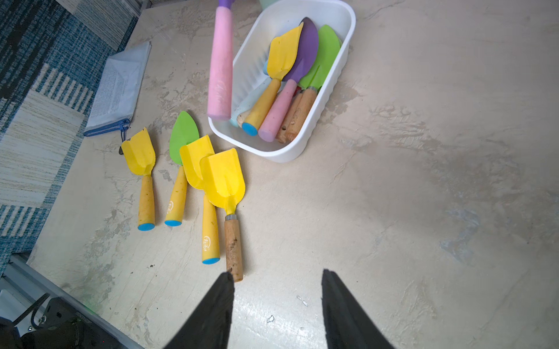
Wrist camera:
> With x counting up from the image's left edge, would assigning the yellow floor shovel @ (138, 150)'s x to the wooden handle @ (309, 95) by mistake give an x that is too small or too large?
too small
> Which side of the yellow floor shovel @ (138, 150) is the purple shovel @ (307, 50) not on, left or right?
left
